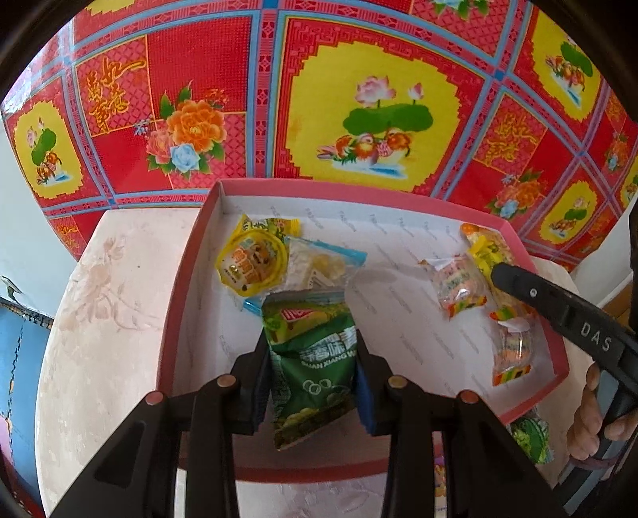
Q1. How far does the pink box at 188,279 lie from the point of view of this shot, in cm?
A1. approx. 12.0 cm

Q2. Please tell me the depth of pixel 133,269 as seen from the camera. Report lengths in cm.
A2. approx. 14.1 cm

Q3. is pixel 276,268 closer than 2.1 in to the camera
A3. no

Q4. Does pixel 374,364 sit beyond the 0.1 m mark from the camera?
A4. no

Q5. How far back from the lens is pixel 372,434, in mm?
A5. approx. 62 mm

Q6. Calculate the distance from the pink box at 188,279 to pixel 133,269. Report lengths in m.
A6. approx. 0.063 m

